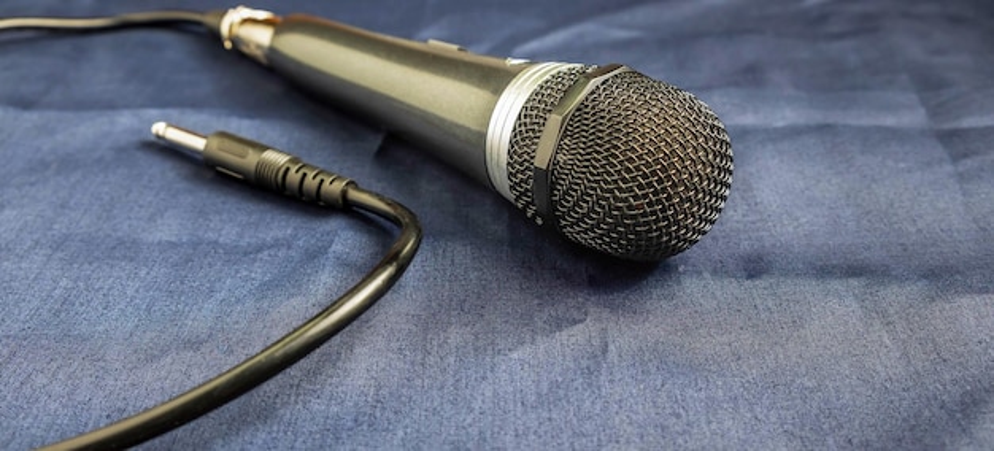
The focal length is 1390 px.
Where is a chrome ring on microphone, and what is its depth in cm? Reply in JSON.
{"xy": [510, 118], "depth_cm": 42.5}
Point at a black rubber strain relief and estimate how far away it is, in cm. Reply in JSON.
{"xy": [315, 185], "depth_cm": 45.1}
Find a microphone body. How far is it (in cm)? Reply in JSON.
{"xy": [521, 126], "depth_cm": 42.0}
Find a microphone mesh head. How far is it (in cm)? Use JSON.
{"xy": [626, 165], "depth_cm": 38.8}
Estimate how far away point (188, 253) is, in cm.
44.7
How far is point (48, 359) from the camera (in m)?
0.409
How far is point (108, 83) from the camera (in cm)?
54.7
